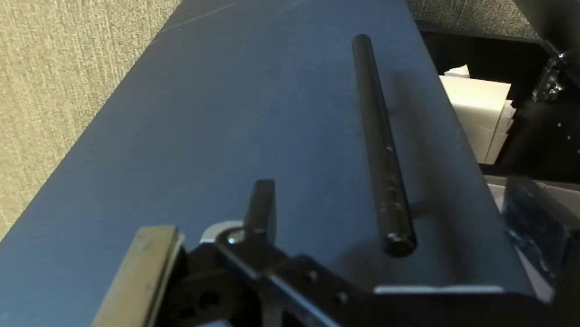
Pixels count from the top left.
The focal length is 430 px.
Prompt: Tell me how far into the scene the spot at pixel (x=500, y=153) sits, measured from the camera.
Response: 82cm

Prompt: Which one is farther, camera-wise: the spot at pixel (x=256, y=252) or the spot at pixel (x=36, y=133)?
Response: the spot at pixel (x=36, y=133)

Prompt: what is distance of the spot at pixel (x=46, y=112) to the camera
Response: 105cm

Prompt: how far is the spot at pixel (x=36, y=133) from the spot at pixel (x=256, y=252) in real life
Response: 117cm

Prompt: Estimate the camera's range to the spot at pixel (x=521, y=306).
Response: 9cm

Prompt: Under 100cm from the camera, the spot at pixel (x=532, y=50)?
Response: yes

